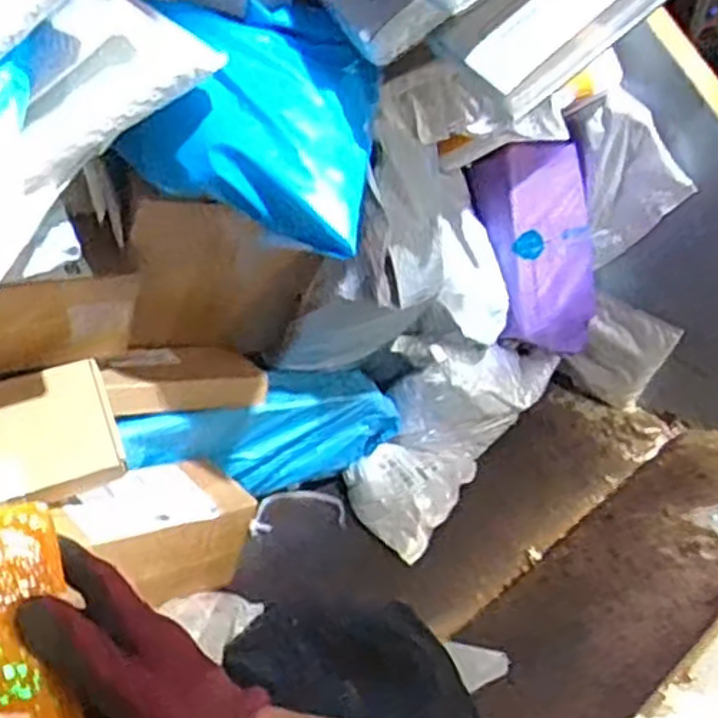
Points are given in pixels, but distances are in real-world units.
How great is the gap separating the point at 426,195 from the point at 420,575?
363 mm

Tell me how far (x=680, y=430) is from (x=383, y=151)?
0.510 meters

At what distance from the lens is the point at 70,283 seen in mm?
661

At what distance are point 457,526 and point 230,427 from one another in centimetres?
26.2

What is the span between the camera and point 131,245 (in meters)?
0.665

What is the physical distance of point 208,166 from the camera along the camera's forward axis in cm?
54.9

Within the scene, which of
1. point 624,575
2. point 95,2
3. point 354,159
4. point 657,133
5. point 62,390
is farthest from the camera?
point 657,133

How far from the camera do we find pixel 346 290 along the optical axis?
0.720 m

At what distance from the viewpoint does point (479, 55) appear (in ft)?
1.800

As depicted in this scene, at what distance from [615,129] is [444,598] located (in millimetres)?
496

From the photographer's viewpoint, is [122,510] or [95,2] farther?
[122,510]

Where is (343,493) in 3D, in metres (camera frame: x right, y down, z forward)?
(-0.016, 0.140, 0.875)

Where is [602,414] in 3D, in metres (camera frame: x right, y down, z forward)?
(0.288, 0.066, 1.010)

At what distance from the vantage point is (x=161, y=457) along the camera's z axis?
762 mm

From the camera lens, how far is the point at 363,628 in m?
0.732

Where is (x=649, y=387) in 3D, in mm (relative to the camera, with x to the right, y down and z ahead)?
(354, 35, 1043)

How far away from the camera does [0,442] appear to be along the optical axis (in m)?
0.619

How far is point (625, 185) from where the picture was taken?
35.41 inches

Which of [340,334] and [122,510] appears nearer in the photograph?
[122,510]

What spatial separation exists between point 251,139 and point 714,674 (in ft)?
1.697

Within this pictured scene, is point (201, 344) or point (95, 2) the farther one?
point (201, 344)

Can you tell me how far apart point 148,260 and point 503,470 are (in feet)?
1.482

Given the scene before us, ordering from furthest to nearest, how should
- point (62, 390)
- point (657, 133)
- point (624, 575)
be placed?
point (657, 133), point (624, 575), point (62, 390)
